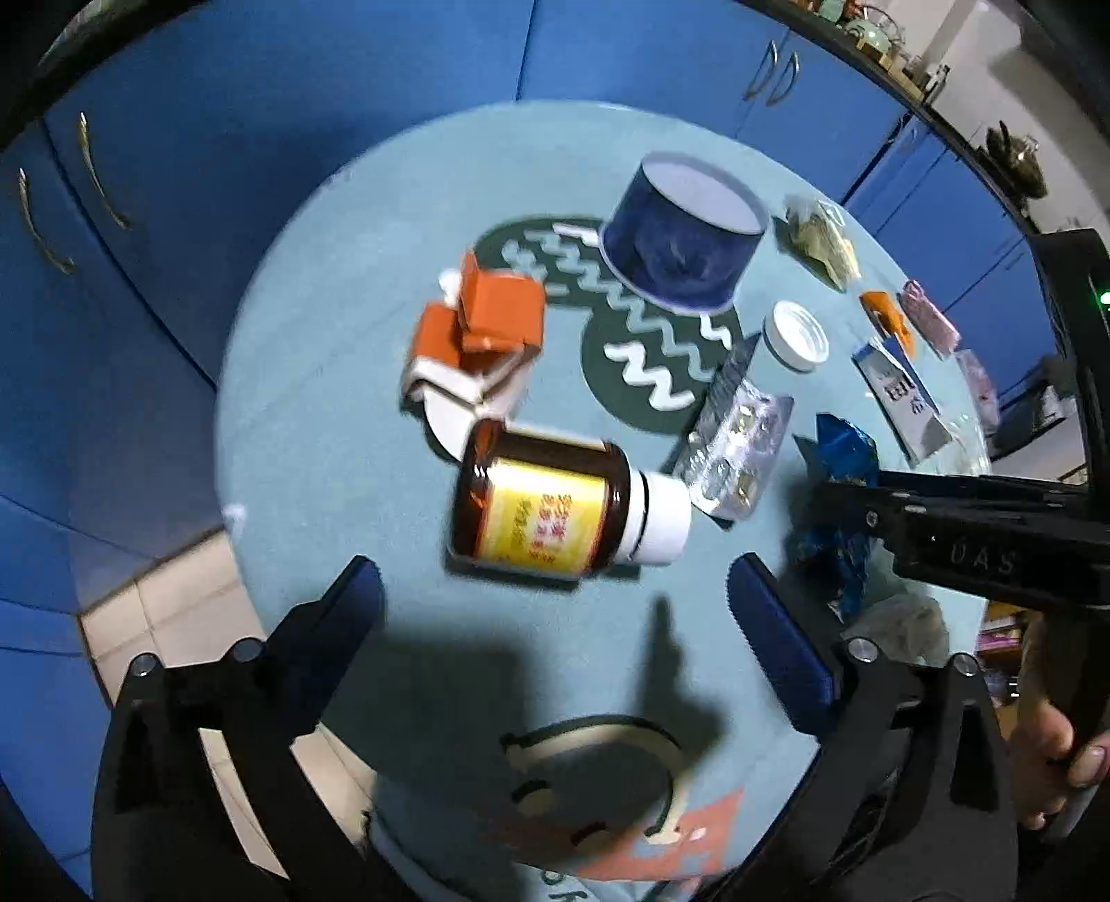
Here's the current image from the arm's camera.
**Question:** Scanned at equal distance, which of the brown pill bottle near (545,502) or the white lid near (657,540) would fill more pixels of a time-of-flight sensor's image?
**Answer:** the brown pill bottle

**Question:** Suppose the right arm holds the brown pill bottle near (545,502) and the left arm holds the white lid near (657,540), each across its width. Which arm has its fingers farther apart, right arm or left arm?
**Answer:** right arm

